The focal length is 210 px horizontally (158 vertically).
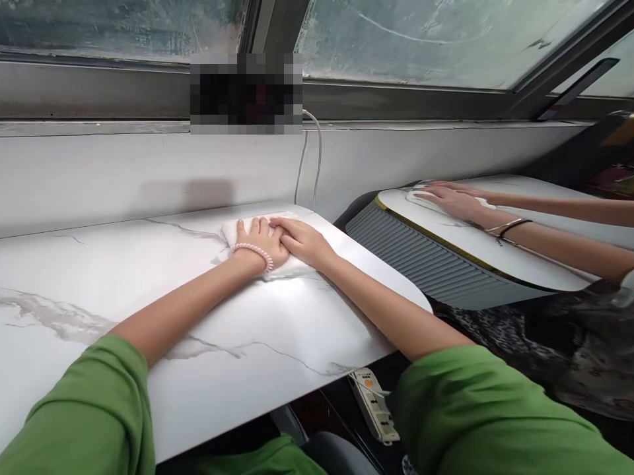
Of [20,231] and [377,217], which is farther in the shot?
[377,217]

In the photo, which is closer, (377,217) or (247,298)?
(247,298)

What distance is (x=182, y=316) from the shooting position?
189mm

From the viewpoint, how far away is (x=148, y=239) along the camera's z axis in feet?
0.930

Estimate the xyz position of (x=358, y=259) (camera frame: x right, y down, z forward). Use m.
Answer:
(0.067, 0.054, 0.466)

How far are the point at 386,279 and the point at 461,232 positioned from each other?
32.5cm

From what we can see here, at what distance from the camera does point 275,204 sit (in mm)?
536

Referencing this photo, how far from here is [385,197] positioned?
0.705 m

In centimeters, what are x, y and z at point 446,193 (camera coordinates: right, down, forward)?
(28.8, -14.6, 75.5)

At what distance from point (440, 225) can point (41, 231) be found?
83.9 cm

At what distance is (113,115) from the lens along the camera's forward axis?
9.76 inches

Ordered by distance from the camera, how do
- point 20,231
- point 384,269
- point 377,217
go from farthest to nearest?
point 377,217 > point 384,269 > point 20,231

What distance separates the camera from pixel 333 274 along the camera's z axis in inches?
13.77

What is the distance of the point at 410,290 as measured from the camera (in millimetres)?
447

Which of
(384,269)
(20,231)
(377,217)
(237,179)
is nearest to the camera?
(20,231)

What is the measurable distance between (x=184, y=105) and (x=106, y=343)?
0.466 m

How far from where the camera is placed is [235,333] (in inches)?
9.72

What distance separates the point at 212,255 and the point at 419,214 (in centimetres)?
54.7

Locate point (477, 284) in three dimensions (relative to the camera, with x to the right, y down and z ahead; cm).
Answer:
(29.7, 13.3, 64.6)

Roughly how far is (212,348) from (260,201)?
0.414 metres

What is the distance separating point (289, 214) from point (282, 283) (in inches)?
7.77

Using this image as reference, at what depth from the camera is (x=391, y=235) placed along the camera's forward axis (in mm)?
692

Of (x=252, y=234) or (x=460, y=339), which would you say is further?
(x=252, y=234)
